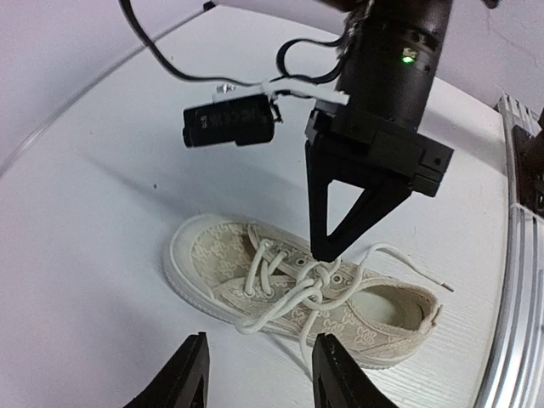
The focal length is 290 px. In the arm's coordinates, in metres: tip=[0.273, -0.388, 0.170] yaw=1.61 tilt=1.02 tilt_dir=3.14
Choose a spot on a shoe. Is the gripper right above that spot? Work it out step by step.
Shoe: at (239, 282)
Where the gripper would land: (254, 357)
Error right in the image ≈ -0.014 m
Error up in the image ≈ 0.059 m
Image right, in the arm's axes = (cos(yaw), sin(yaw)) = (cos(1.61), sin(1.61)) = (-0.039, 0.999)
Image up, in the arm's axes = (-sin(yaw), cos(yaw)) = (-0.999, -0.039)
Move = error right · image right + error up · image up = -0.014 · (-0.039, 0.999) + 0.059 · (-0.999, -0.039) = (-0.058, -0.016) m
New position = tip + move = (0.273, -0.388) + (-0.058, -0.016) = (0.215, -0.404) m
Length of the move = √((-0.058)² + (-0.016)²) = 0.060 m
Lined up (within 0.02 m)? 0.060 ≥ 0.02, so no
